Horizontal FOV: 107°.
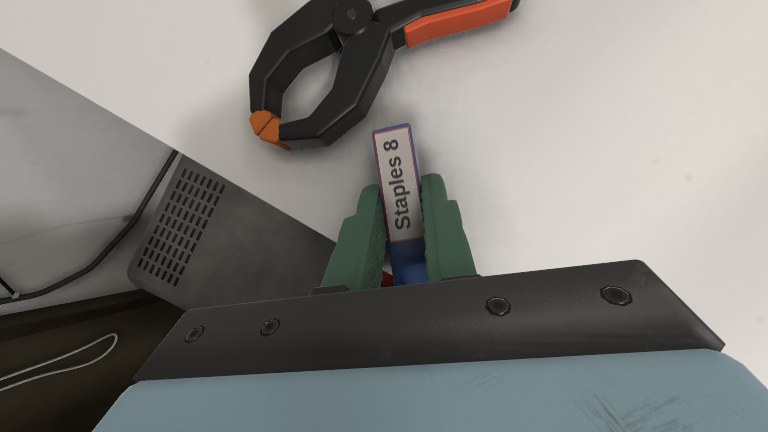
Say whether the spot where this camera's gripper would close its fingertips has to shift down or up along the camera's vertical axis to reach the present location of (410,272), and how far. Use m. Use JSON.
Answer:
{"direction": "down", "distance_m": 0.038}

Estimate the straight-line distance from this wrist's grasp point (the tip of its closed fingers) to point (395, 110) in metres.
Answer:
0.06

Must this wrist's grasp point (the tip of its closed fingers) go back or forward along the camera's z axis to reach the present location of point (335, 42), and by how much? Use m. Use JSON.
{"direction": "forward", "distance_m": 0.019}

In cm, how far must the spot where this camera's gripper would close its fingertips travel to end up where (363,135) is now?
5.0

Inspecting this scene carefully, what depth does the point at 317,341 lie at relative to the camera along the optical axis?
0.06 m

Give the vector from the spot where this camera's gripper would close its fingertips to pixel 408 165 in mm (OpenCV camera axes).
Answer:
(1, -13, -14)

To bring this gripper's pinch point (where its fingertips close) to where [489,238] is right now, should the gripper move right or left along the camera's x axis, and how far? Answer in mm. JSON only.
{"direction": "right", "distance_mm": 47}

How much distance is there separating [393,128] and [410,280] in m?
0.07

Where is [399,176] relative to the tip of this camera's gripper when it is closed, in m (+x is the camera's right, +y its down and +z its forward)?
(-0.003, -0.008, -0.014)

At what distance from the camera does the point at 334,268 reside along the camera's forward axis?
0.322 feet

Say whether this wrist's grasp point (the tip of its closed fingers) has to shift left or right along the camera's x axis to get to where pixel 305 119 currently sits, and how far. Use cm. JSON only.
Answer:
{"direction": "left", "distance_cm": 5.5}

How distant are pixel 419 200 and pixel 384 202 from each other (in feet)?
0.06

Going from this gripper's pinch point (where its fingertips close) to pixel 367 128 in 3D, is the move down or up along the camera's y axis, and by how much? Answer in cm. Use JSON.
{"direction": "up", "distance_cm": 4.3}

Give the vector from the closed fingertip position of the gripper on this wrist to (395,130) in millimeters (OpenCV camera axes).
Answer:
(-5, -31, -12)

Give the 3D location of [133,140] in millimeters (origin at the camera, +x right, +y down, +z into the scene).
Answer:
(-409, -123, 466)

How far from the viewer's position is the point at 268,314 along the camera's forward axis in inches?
2.74

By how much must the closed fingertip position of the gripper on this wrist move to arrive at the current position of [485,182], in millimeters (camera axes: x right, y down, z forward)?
(46, -8, 7)

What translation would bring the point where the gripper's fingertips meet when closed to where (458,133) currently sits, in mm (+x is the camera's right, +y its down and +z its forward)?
(32, -36, 11)

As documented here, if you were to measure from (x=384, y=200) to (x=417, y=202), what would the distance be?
0.02 meters

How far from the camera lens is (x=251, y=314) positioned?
0.233 ft
